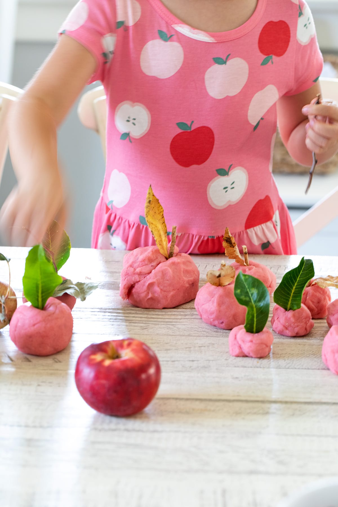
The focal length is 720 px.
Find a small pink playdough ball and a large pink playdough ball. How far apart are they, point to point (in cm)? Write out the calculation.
Small pink playdough ball: at (42, 328), depth ~ 70.7 cm
Large pink playdough ball: at (158, 278), depth ~ 81.8 cm
Offset across the image ~ 12.0 cm
Depth offset = 81.8 - 70.7 = 11.1 cm
Distance = sqrt(offset across the image**2 + depth offset**2) = sqrt(12.0**2 + 11.1**2) = 16.3 cm
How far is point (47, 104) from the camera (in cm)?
91.3
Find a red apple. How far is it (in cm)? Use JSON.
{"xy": [117, 376], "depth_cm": 62.4}
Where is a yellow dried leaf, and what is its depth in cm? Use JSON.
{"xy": [156, 221], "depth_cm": 81.0}
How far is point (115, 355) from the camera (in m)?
0.650
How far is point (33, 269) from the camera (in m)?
0.704
